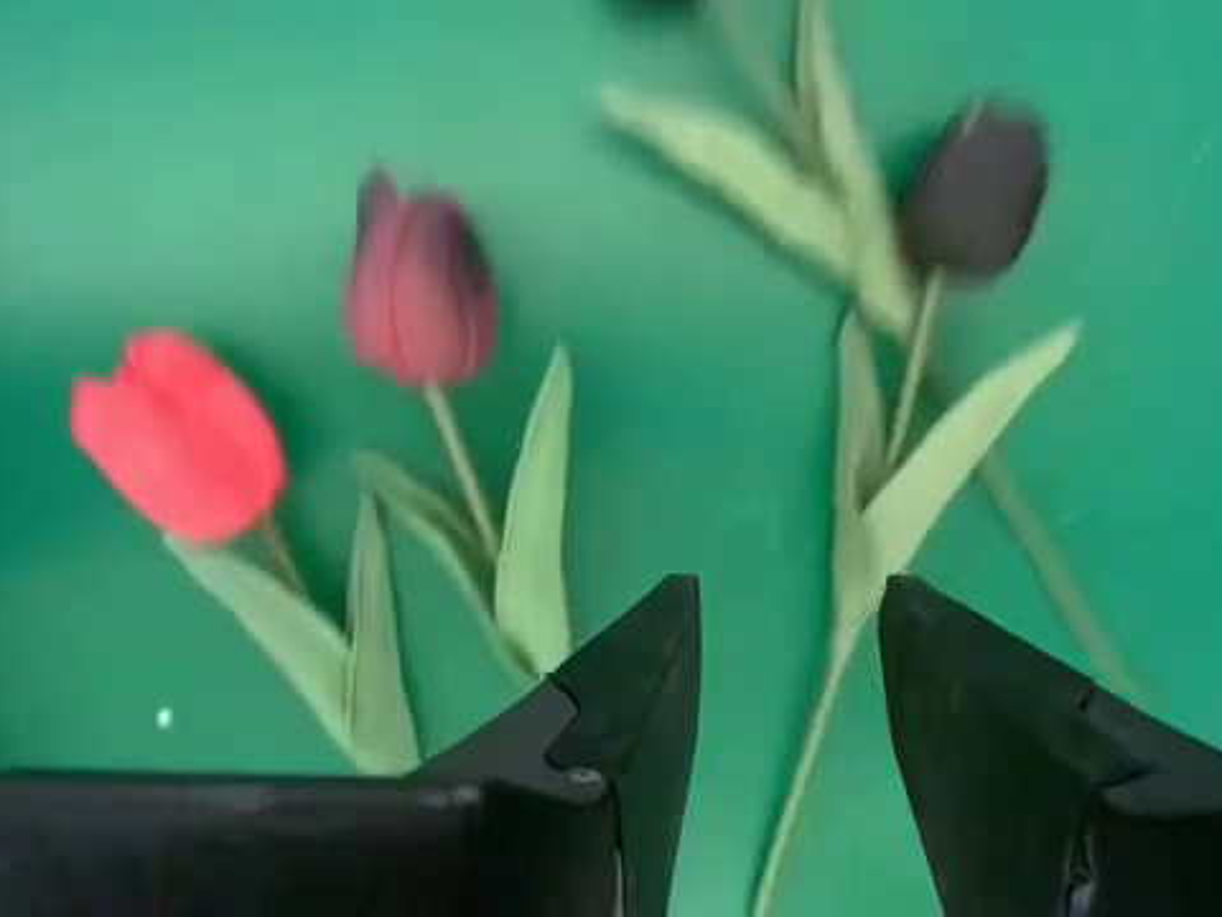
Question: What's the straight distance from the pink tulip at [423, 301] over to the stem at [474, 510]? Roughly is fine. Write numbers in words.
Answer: seven centimetres

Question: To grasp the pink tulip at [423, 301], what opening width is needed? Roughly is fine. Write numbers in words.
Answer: three centimetres

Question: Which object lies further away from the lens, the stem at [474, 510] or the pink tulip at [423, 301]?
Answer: the stem

